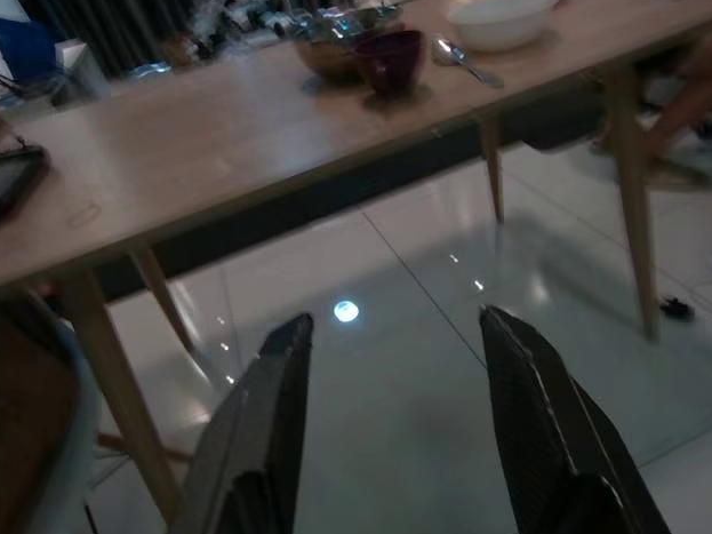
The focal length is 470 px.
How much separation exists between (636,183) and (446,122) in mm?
475

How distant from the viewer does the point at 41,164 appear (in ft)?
2.320

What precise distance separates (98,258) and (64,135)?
1.544 feet

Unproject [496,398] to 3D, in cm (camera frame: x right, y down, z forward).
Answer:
(2.9, 2.7, 9.7)

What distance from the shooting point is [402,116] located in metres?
0.574

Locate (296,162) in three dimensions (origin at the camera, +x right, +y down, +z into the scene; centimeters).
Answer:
(-6.9, -12.2, 55.5)

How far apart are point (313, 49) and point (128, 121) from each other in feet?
1.235

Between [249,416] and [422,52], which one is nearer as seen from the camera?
[249,416]

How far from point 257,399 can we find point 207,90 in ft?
2.950

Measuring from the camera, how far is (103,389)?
657 mm

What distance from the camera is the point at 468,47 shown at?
696 mm

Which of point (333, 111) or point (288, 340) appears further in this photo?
point (333, 111)

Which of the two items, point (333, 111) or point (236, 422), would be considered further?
point (333, 111)

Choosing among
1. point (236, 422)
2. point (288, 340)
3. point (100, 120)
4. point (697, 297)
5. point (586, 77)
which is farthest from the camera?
point (697, 297)

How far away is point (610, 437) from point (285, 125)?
63.4 cm

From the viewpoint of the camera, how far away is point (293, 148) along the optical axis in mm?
596

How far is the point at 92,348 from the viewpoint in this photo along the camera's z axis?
2.025 ft

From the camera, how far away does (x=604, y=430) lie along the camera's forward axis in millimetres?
72

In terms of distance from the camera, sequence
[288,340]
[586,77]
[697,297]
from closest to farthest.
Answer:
[288,340] < [586,77] < [697,297]

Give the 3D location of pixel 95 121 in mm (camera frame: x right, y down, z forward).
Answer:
(-481, -269, 877)

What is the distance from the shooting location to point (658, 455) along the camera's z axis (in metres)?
0.857

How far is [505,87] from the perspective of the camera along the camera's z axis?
0.574 meters

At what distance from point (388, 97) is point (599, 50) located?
275 mm
